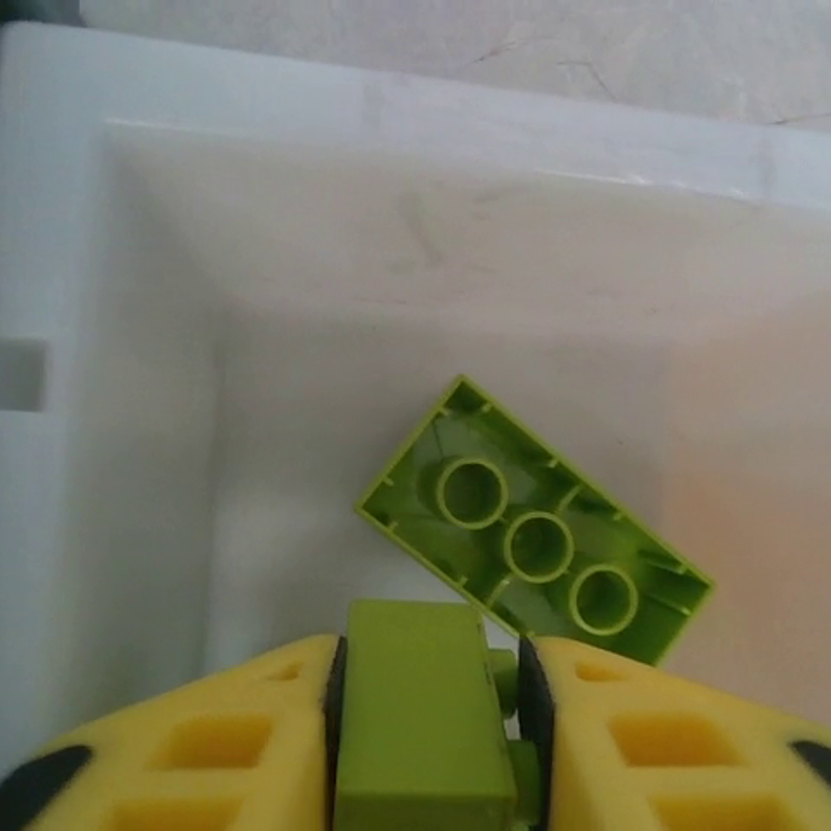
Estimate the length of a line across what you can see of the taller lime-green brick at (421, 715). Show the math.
True span: about 1.8 cm
Endpoints: (343, 715), (501, 715)
Span in the image = 501 - 343 = 158 px
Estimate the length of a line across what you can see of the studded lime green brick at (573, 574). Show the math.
True span: about 6.2 cm
Endpoints: (407, 441), (667, 649)
Span in the image = sqrt((667 - 407)^2 + (649 - 441)^2) = 333 px
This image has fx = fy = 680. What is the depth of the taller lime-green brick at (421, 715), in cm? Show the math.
Distance = focal length * true span / span in the image = 680 * 1.8 / 158 = 7.7 cm
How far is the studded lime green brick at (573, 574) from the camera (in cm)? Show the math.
Distance = focal length * true span / span in the image = 680 * 6.2 / 333 = 12.7 cm
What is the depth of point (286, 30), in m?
0.147
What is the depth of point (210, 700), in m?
0.071
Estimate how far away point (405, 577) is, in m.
0.144
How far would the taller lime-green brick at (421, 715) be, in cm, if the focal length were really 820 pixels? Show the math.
Distance = focal length * true span / span in the image = 820 * 1.8 / 158 = 9.3 cm
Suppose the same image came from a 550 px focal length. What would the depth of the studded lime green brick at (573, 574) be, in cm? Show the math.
Distance = focal length * true span / span in the image = 550 * 6.2 / 333 = 10.2 cm
